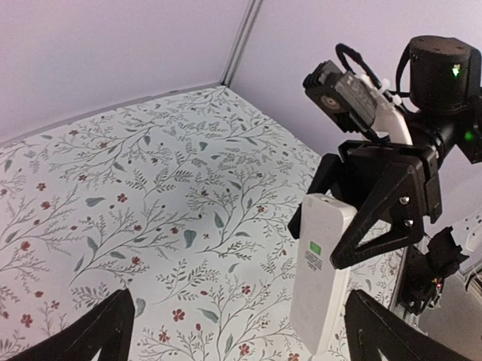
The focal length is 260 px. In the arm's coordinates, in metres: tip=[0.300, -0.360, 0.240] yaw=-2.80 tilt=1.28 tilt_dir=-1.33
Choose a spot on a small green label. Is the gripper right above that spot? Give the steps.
Small green label: pixel (313, 246)
Where the gripper would land: (169, 359)
Gap right in the image ≈ 0.073 m
Gap up in the image ≈ 0.068 m
Image right, in the arm's axes = (cos(yaw), sin(yaw)) = (cos(-2.80), sin(-2.80)) = (-0.942, -0.335)
Image up, in the arm's axes = (-sin(yaw), cos(yaw)) = (0.335, -0.942)
Move = gap right × image right + gap up × image up = 0.073 × (-0.942, -0.335) + 0.068 × (0.335, -0.942) = (-0.046, -0.089) m
New position = tip + move = (0.300, -0.360) + (-0.046, -0.089) = (0.254, -0.449) m
Length of the move = √((-0.046)² + (-0.089)²) = 0.100 m
Lined up (within 0.02 m)? 0.100 ≥ 0.02, so no
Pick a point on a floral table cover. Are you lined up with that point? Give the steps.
Floral table cover: pixel (164, 198)
Where the gripper would land: (169, 359)
Gap right in the image ≈ -0.046 m
Gap up in the image ≈ 0.244 m
Image right, in the arm's axes = (cos(yaw), sin(yaw)) = (cos(-2.80), sin(-2.80)) = (-0.942, -0.335)
Image up, in the arm's axes = (-sin(yaw), cos(yaw)) = (0.335, -0.942)
Move = gap right × image right + gap up × image up = -0.046 × (-0.942, -0.335) + 0.244 × (0.335, -0.942) = (0.125, -0.214) m
New position = tip + move = (0.300, -0.360) + (0.125, -0.214) = (0.425, -0.574) m
Length of the move = √(0.125² + (-0.214)²) = 0.248 m
Lined up (within 0.02 m)? 0.248 ≥ 0.02, so no
